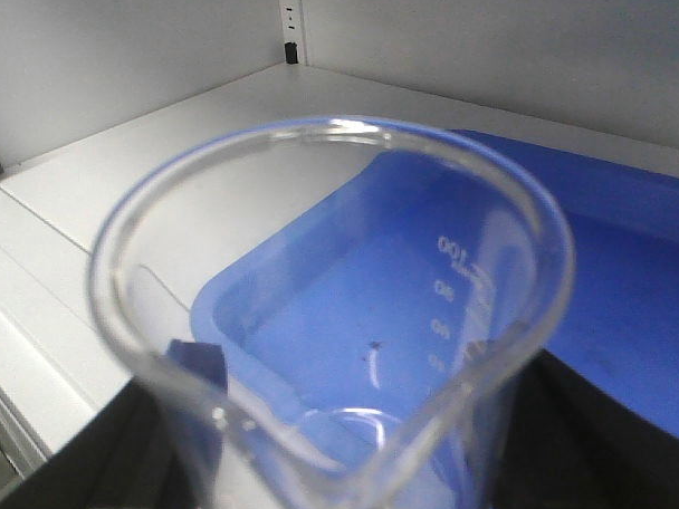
### Distance of the tray at [660, 242] from camera < 80 centimetres? Format: JSON
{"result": true}

### how far behind the point at [346, 454], depth-wise, is the point at [136, 198]? [cm] Format: JSON
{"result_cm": 24.1}

### Measure the point at [451, 77] to the point at [346, 454], straight line. [cm] Format: JSON
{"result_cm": 45.6}

### What's the straight distance from the tray at [660, 242] over to the point at [485, 495]? [cm] Format: JSON
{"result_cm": 30.0}

### From the camera's viewpoint, is the point at [589, 99] closer in than the point at [610, 194]? Format: JSON
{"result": false}

### Next: the point at [554, 497] or the point at [451, 77], which is closer to the camera? Format: JSON
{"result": "point at [554, 497]"}

